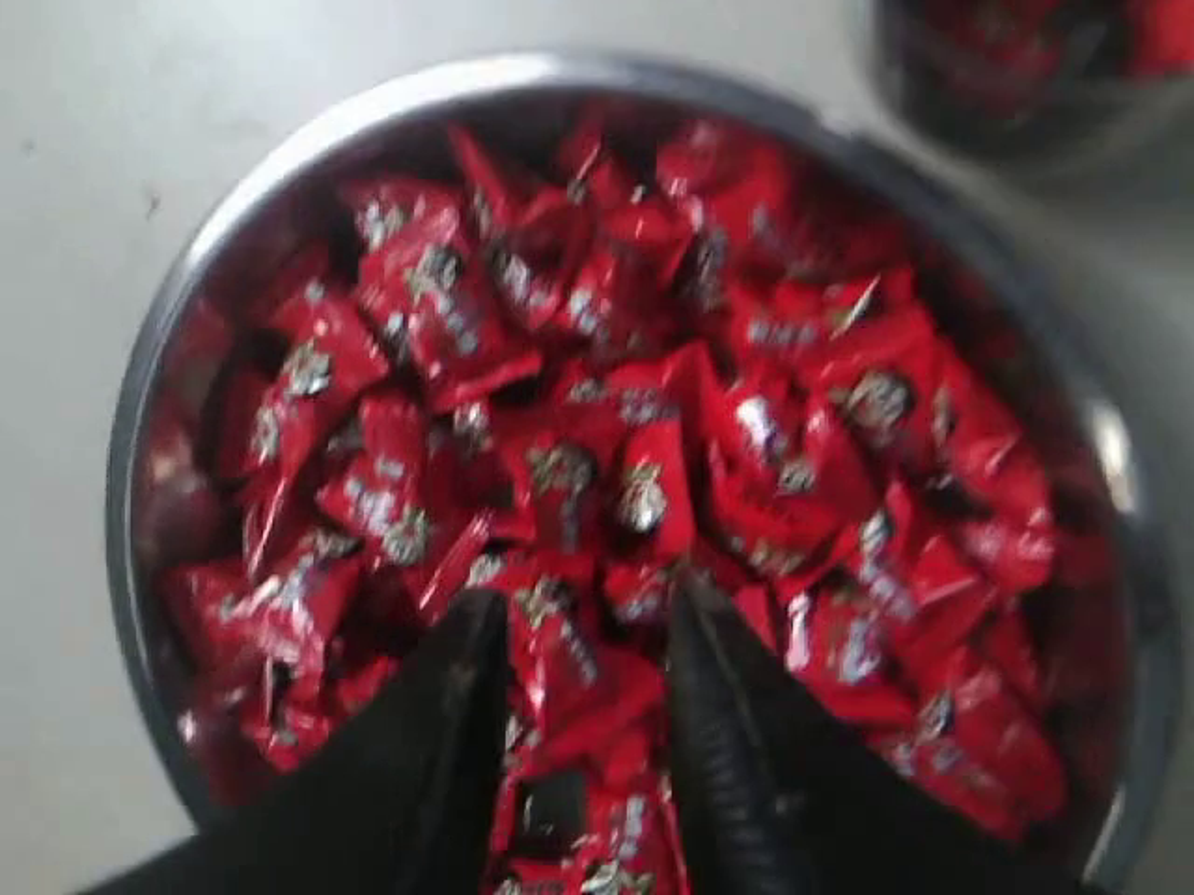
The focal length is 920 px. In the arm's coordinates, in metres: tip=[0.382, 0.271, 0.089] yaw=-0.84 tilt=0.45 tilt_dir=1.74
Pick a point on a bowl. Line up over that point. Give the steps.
Bowl: at (1105, 633)
Spot straight below the gripper: (730, 518)
Gap right in the picture ≈ 0.069 m
Gap up in the picture ≈ -0.011 m
Picture right, in the arm's axes = (cos(yaw), sin(yaw)) = (cos(-0.84), sin(-0.84)) = (0.667, -0.745)
Picture up, in the arm's axes = (-sin(yaw), cos(yaw)) = (0.745, 0.667)
Move = gap right * picture right + gap up * picture up = 0.069 * (0.667, -0.745) + (-0.011) * (0.745, 0.667) = (0.038, -0.059) m
Target = tip + move = (0.382, 0.271) + (0.038, -0.059) = (0.420, 0.212) m
Length of the move = sqrt(0.038^2 + (-0.059)^2) = 0.070 m
Already lined up (within 0.02 m)? 0.070 >= 0.02, so no
